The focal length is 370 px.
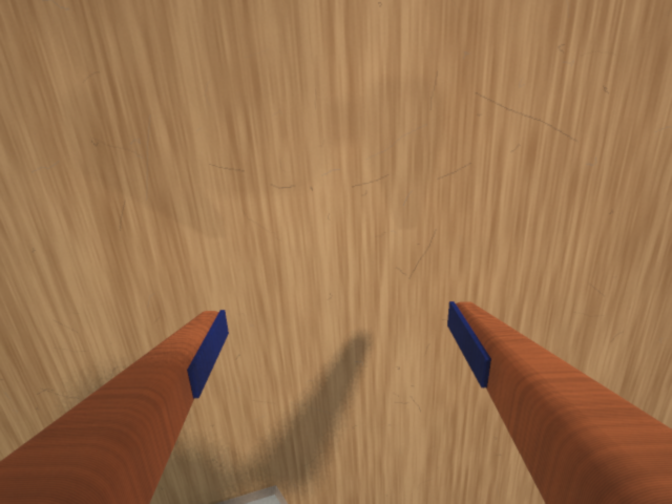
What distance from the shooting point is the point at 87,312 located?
6.24 inches

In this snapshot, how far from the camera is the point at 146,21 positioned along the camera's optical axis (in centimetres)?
12.1

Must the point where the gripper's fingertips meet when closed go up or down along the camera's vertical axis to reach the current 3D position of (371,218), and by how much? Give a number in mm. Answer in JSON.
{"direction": "up", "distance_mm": 33}

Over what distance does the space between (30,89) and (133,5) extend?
0.047 meters

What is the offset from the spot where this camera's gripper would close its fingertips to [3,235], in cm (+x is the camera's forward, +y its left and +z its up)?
(3.2, 13.2, 2.7)

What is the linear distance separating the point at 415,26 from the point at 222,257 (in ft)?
0.365

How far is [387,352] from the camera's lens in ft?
0.560

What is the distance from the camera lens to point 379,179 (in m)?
0.142

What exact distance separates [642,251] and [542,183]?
0.189 ft

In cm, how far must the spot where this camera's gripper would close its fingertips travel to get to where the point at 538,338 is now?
11.2

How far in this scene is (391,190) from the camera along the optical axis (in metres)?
0.143

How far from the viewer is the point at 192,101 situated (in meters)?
0.130

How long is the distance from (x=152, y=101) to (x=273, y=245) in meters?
0.067

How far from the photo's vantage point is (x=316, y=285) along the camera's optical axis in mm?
157

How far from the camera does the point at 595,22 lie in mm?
125

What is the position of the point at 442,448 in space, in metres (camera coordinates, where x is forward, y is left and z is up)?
(0.194, -0.057, -0.104)

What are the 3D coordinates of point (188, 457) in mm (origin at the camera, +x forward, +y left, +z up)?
(191, 77, -107)

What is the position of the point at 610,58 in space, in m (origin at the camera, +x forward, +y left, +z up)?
(0.129, -0.097, 0.068)

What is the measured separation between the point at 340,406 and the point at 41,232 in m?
0.151

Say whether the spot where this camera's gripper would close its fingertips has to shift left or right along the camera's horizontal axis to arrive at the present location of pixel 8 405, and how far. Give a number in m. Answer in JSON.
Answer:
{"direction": "left", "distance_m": 0.157}

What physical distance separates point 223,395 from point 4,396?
0.102 m

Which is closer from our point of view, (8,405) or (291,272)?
(291,272)

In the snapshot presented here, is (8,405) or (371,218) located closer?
(371,218)

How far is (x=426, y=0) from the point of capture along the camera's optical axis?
0.121 meters
